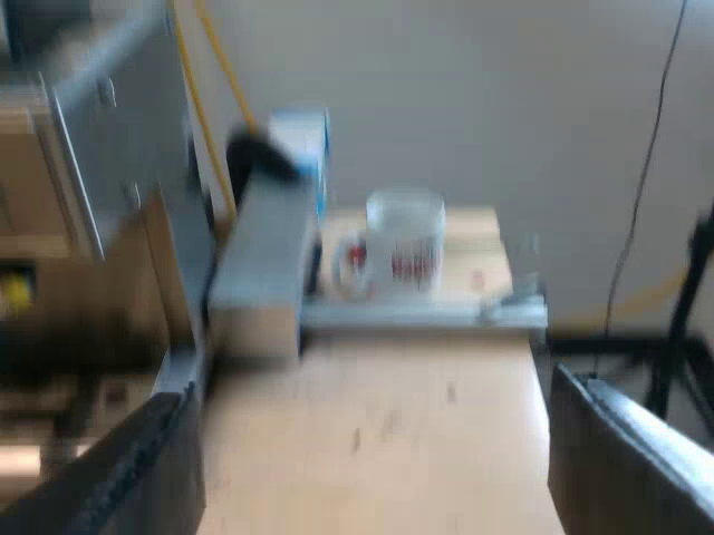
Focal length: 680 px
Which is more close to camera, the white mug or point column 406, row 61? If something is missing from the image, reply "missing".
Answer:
It looks like the white mug is nearer.
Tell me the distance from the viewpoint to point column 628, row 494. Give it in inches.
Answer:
It's 3.5 inches away.
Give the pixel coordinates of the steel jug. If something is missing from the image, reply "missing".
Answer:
missing
